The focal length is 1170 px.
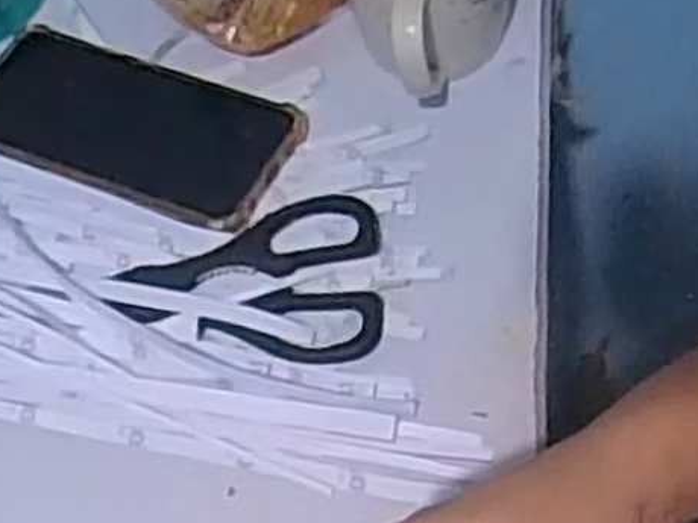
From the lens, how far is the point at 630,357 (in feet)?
3.689

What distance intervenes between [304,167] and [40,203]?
0.127 m

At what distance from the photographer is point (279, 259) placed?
0.546m

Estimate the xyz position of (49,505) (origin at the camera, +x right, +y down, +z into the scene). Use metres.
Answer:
(-0.127, 0.105, 0.510)

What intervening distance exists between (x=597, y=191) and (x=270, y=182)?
0.442 m

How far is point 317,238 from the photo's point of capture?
0.551m

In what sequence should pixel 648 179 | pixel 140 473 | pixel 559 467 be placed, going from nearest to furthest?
pixel 559 467 < pixel 140 473 < pixel 648 179

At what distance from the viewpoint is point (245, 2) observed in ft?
1.996

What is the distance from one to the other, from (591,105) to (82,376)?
1.536 ft

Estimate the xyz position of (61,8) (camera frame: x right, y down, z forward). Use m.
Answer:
(-0.154, -0.137, 0.661)

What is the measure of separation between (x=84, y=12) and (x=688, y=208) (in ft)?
1.741

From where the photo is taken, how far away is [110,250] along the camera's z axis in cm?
56.1

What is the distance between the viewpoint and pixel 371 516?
48.7cm

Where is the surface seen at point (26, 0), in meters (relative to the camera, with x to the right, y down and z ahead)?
(-0.172, -0.140, 0.657)

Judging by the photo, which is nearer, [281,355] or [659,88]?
[281,355]

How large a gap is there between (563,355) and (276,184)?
0.615 m

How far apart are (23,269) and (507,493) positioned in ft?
0.978

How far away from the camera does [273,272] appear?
0.543 metres

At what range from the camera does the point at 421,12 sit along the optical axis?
53.1 cm

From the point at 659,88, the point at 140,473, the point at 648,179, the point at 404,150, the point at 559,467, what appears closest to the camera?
the point at 559,467

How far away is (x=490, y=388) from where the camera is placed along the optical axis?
0.508 metres

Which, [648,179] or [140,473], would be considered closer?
[140,473]

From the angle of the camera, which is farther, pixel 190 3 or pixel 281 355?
pixel 190 3
